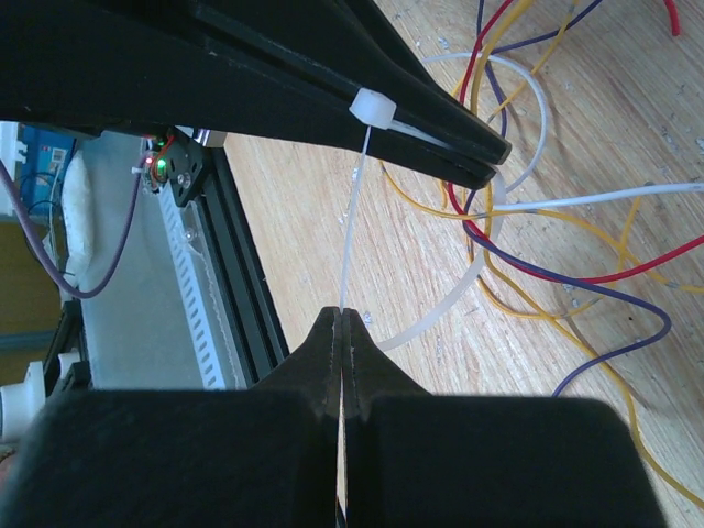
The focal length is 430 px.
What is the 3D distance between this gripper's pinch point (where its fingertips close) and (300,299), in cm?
14.5

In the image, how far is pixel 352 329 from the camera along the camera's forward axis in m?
0.119

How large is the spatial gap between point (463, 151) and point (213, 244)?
310 millimetres

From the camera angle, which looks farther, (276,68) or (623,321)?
(623,321)

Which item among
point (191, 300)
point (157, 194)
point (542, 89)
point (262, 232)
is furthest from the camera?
point (157, 194)

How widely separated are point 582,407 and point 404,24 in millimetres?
238

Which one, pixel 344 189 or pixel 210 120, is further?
pixel 344 189

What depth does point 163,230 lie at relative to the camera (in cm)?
45.8

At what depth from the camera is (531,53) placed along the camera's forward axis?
0.177m

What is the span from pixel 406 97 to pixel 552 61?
11.0 cm

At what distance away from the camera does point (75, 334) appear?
0.727m

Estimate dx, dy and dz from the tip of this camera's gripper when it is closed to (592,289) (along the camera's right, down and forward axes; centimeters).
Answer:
(9.2, -1.0, 0.7)

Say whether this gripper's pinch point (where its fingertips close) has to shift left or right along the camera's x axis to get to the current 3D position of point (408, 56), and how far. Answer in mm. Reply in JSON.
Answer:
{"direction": "right", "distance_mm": 21}

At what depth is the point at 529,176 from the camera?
178 mm

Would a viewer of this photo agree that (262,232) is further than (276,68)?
Yes

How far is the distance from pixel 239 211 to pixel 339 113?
0.266m

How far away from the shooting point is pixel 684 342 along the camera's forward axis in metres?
0.141

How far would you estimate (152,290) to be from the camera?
1.565ft

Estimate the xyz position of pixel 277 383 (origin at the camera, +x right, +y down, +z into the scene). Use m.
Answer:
(-0.015, 0.022, 0.082)

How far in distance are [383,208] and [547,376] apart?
0.383 feet

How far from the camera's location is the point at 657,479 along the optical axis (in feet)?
0.478

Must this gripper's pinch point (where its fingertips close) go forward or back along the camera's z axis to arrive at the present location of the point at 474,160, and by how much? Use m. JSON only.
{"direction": "back", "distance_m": 0.039}

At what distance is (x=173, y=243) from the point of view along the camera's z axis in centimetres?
43.7

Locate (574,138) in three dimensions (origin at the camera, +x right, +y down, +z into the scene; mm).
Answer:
(85, -50, 166)

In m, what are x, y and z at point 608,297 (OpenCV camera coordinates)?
(0.093, 0.011, 0.157)

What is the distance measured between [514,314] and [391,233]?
80mm

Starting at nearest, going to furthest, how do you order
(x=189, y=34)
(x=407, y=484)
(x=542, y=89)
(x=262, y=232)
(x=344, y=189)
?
(x=407, y=484) < (x=189, y=34) < (x=542, y=89) < (x=344, y=189) < (x=262, y=232)
